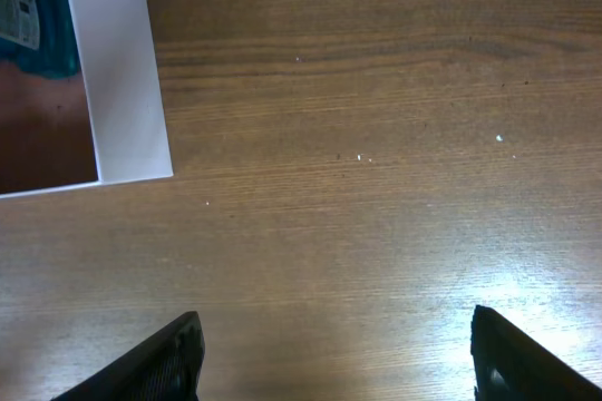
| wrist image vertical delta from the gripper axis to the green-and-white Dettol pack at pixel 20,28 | up 0.08 m |
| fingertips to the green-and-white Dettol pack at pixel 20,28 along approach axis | 0.17 m |
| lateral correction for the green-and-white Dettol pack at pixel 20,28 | left |
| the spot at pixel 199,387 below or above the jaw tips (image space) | below |
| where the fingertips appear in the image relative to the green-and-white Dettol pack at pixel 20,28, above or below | below |
